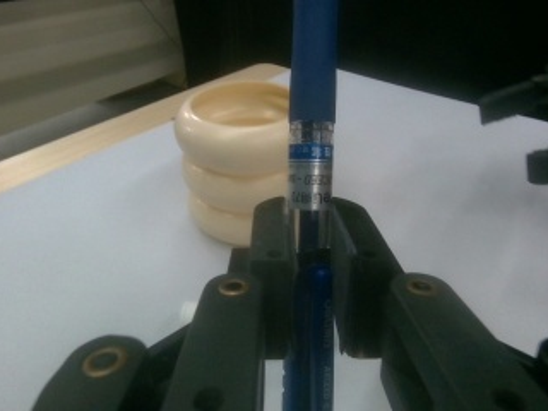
The surface at column 329, row 113 is at a depth of 10.2 centimeters.
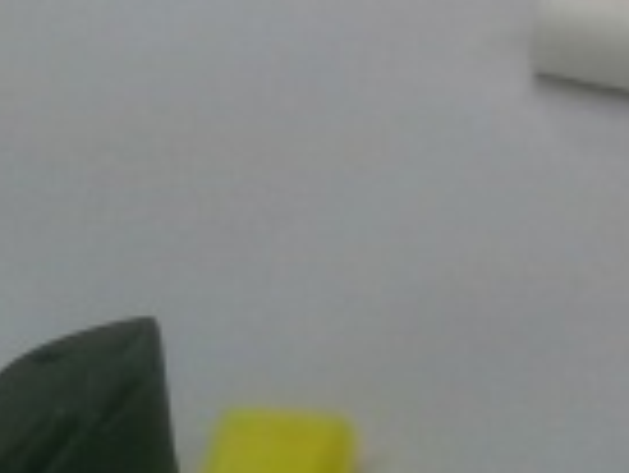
The surface at column 548, row 103 is at a depth of 25.6 centimeters.
